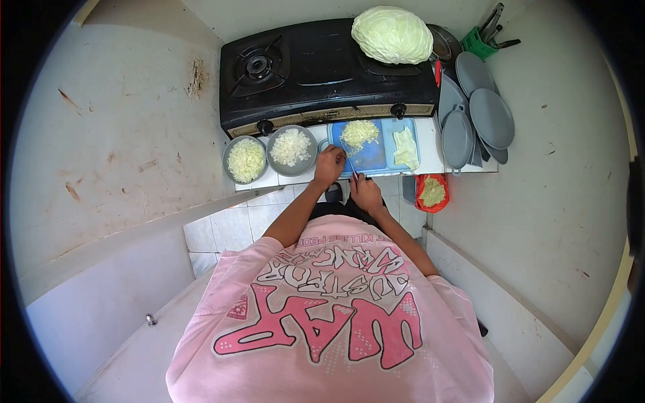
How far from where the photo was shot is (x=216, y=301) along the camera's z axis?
0.246m

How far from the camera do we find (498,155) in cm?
55.9

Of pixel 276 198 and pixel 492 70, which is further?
pixel 276 198

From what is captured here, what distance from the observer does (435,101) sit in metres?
0.550

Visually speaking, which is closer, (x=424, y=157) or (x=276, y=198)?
(x=424, y=157)

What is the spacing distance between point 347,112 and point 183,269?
2002mm

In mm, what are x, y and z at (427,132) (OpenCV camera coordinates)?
(367, -283, 660)

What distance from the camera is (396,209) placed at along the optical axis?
5.123 feet

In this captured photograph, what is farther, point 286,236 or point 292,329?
point 286,236

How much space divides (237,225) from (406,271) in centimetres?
157.0

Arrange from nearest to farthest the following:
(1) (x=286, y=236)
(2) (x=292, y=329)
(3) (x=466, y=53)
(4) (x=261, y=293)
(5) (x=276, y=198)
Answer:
(2) (x=292, y=329) → (4) (x=261, y=293) → (1) (x=286, y=236) → (3) (x=466, y=53) → (5) (x=276, y=198)

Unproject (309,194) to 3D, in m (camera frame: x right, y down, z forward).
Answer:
(-0.047, -0.038, 0.542)

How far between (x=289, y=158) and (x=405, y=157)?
0.393 metres

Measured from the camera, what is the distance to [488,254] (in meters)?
0.686

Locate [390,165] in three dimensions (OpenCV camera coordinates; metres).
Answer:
(0.215, -0.147, 0.668)

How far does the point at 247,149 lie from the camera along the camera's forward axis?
2.058 feet

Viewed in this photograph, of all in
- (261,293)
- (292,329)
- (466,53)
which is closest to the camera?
(292,329)

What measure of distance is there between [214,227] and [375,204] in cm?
158.6

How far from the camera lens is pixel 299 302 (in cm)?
26.2

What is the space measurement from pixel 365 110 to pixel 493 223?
699 millimetres

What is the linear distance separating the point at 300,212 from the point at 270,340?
1.109ft

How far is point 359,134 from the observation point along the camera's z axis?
24.76 inches

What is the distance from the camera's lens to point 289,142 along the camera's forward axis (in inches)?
25.11
